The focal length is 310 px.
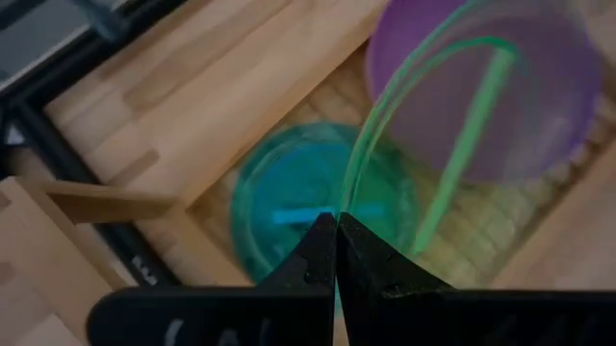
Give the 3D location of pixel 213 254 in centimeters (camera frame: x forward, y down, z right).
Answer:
(24.4, 6.1, -7.6)

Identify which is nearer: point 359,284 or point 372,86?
point 359,284

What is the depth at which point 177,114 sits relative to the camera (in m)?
0.286

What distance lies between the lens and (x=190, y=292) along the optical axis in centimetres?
3.5

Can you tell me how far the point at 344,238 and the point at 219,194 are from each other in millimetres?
207

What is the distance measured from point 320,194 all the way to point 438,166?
100 millimetres

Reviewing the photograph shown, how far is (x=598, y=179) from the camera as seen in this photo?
0.902 ft

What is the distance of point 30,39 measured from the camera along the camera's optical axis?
27.6 centimetres

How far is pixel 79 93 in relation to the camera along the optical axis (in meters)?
0.287

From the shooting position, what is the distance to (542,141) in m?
0.255

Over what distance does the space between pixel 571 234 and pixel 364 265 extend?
1.024ft

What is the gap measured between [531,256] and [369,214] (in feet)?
0.467

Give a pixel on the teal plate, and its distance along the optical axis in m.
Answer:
(290, 206), 0.270 m

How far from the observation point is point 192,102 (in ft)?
0.946

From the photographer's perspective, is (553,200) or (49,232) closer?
(49,232)

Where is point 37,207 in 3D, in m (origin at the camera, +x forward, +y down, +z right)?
(0.108, 0.011, -0.096)

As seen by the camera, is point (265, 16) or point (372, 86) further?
point (265, 16)

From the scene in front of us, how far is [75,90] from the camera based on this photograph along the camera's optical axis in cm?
28.7
